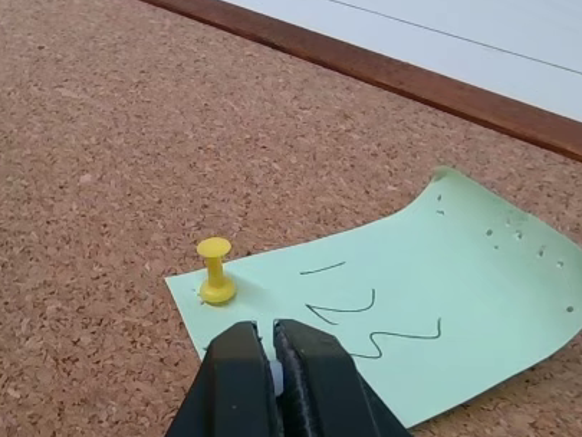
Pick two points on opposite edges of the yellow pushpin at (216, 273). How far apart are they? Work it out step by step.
Real size ≈ 1.4 cm
Edge pixels: (215, 237), (218, 305)
Size in pixels = √((218 - 215)² + (305 - 237)²) = 68 px
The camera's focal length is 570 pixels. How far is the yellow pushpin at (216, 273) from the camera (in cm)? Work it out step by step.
Depth = focal length × real size / size in pixels = 570 × 1.4 / 68 = 11.7 cm
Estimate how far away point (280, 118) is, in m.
0.166
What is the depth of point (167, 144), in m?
0.155
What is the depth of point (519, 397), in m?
0.103
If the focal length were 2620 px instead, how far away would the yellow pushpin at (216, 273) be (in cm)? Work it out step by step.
Depth = focal length × real size / size in pixels = 2620 × 1.4 / 68 = 53.9 cm
